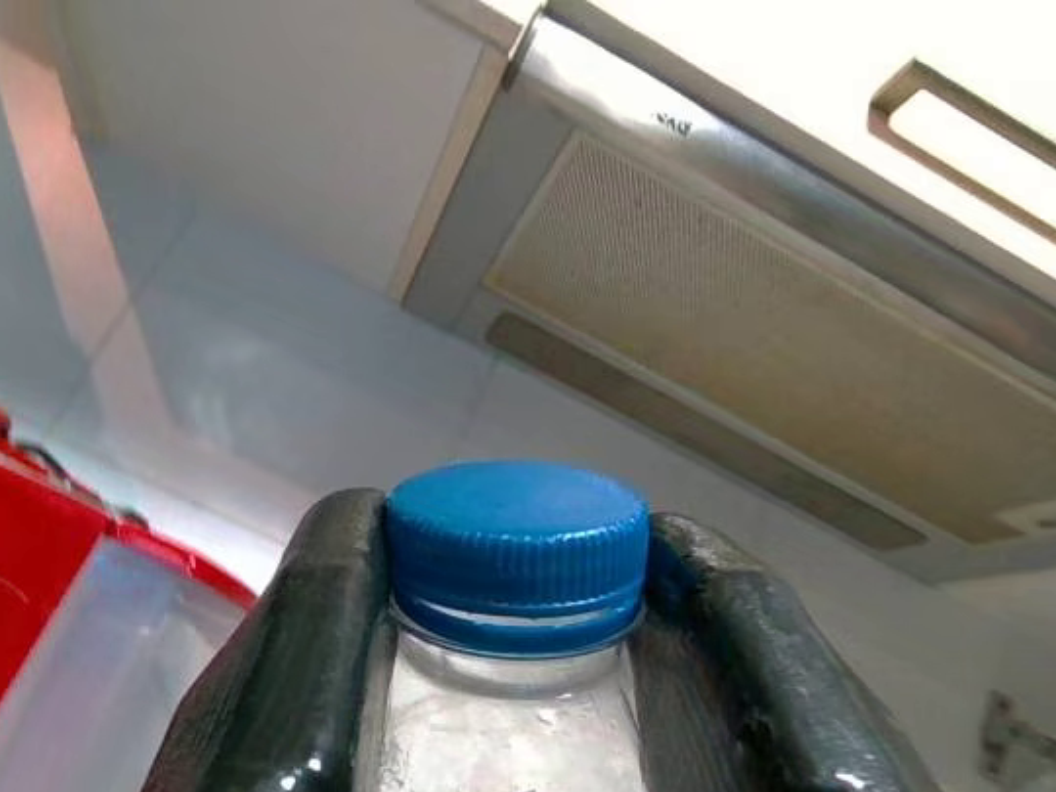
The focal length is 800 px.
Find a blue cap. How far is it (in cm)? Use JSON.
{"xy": [517, 558], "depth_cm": 7.3}
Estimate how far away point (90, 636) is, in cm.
34.8
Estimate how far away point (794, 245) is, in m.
0.447
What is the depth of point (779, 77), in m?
0.408
